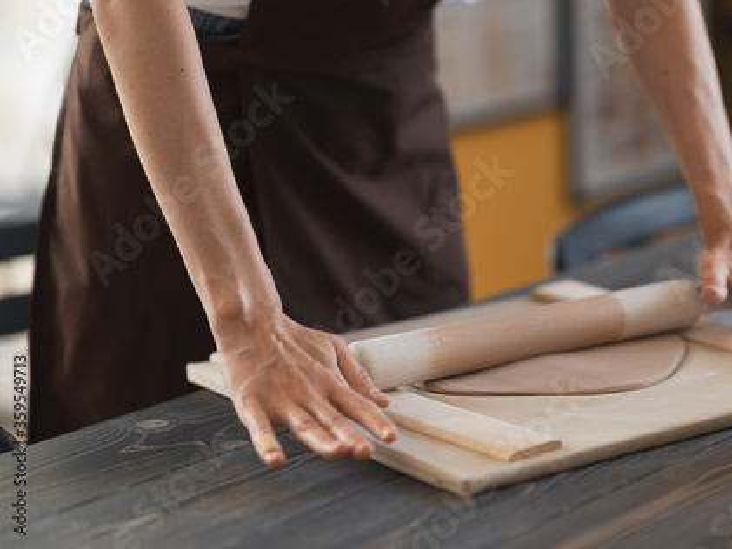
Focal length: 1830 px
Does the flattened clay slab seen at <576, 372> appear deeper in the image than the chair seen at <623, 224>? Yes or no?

no

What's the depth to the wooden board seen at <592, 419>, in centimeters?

164.0

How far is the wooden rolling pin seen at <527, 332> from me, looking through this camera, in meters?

1.791

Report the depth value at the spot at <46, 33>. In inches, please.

122.2

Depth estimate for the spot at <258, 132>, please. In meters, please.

2.002

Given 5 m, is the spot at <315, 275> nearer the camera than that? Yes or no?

yes

